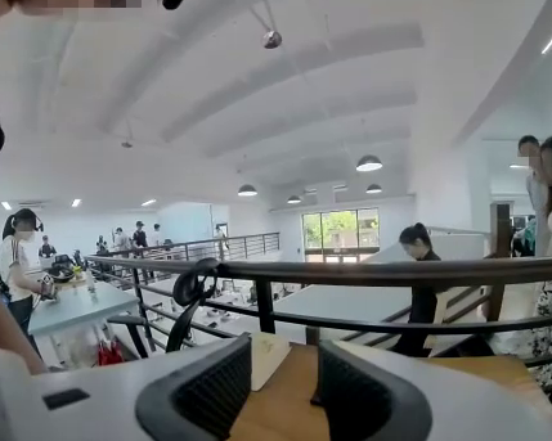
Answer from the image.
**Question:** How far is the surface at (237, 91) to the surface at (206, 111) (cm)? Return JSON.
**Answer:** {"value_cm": 84.2}

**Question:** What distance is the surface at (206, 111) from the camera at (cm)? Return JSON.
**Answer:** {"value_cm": 372.0}

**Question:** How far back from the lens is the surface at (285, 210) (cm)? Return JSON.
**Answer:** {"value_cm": 641.7}

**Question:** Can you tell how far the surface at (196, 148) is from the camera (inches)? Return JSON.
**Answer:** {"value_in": 202.9}

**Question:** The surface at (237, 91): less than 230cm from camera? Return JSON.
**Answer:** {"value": false}

